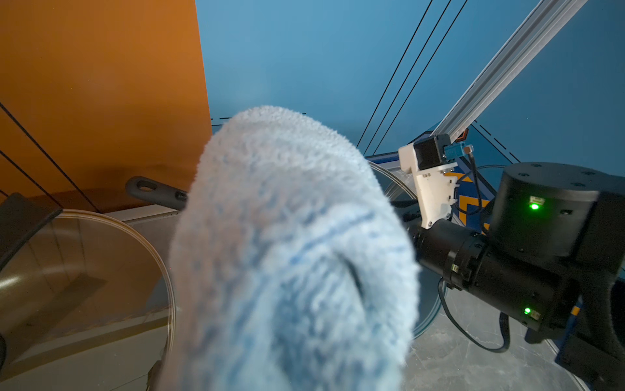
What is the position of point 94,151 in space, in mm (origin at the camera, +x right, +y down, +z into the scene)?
(-293, -54, 302)

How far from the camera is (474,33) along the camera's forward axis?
1.305 feet

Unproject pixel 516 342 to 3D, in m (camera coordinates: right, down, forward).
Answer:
(0.396, 0.264, 0.409)

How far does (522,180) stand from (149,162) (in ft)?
1.489

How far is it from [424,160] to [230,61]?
10.33 inches

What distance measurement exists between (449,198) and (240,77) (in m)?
0.299

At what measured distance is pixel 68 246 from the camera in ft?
0.877

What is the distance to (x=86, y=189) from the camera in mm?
342

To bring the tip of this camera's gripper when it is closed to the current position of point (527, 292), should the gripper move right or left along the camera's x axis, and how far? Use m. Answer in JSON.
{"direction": "right", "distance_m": 0.184}

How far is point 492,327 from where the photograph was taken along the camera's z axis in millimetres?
414

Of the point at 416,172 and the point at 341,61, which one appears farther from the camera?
the point at 341,61

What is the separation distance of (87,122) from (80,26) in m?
0.109

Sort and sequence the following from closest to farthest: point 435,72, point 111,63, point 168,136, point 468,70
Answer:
point 111,63
point 168,136
point 435,72
point 468,70

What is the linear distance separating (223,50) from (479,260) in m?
0.350

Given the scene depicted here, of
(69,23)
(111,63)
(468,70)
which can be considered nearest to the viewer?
(69,23)

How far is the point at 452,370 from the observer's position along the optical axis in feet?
0.210

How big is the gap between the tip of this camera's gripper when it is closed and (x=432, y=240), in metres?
0.197

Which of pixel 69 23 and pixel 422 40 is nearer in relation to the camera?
pixel 69 23

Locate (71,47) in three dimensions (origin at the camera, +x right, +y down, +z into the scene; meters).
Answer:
(-0.231, -0.134, 0.214)

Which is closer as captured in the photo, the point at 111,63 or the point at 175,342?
the point at 175,342

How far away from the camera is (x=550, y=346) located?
1.375 ft

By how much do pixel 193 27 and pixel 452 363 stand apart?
1.061 feet

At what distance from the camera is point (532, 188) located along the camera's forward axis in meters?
0.163

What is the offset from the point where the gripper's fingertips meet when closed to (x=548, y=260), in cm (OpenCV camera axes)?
(19.2, 0.0, 7.7)

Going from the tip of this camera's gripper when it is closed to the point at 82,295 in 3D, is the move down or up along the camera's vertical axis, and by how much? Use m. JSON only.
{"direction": "down", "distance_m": 0.068}

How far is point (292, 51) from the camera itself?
0.977 feet

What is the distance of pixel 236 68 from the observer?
28.9 centimetres
